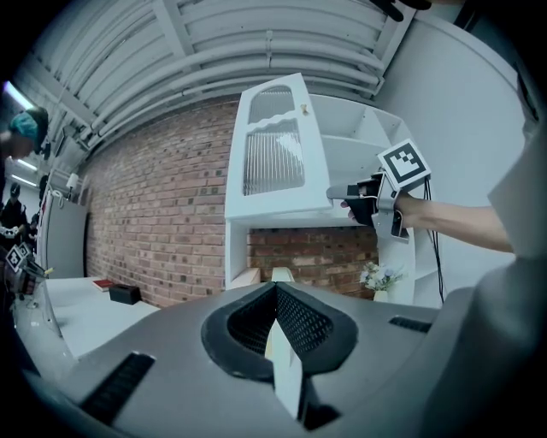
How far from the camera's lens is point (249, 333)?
69 millimetres

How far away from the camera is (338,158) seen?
0.57 metres

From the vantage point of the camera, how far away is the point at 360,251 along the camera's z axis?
0.66 metres

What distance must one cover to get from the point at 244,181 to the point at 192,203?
0.52 m

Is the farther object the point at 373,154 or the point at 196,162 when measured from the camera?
the point at 196,162

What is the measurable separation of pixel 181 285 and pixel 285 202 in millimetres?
786

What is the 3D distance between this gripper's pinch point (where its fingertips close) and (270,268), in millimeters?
573

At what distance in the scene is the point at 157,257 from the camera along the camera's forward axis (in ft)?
2.12

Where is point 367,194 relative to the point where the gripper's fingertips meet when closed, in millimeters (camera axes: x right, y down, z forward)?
(159, -95, 94)

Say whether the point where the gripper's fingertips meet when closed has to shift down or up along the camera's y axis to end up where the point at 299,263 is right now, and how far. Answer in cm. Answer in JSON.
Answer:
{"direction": "down", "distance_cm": 18.6}

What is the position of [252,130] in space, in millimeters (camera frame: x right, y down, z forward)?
(-84, -326, 429)

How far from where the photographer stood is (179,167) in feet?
2.50

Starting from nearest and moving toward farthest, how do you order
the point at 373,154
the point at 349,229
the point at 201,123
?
the point at 373,154 < the point at 349,229 < the point at 201,123

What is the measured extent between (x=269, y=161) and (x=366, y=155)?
0.49 m

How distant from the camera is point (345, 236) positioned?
673 mm

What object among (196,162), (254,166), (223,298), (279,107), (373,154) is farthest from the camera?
(196,162)

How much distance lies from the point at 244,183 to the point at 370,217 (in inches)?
13.76

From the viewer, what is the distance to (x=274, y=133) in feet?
1.36

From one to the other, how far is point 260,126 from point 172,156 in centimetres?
82.0

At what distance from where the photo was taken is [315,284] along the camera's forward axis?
0.63 meters

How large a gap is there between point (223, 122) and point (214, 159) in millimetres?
362

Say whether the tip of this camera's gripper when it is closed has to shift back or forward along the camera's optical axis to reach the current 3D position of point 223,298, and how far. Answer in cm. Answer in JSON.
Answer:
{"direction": "back", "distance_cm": 3.3}

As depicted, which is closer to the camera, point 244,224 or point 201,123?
point 244,224

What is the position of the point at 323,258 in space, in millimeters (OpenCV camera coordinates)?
(260, 222, 652)

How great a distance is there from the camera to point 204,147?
0.79 m

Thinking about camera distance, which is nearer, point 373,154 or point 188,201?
point 373,154

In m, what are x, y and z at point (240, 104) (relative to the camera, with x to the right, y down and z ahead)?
(-0.155, -0.510, 0.466)
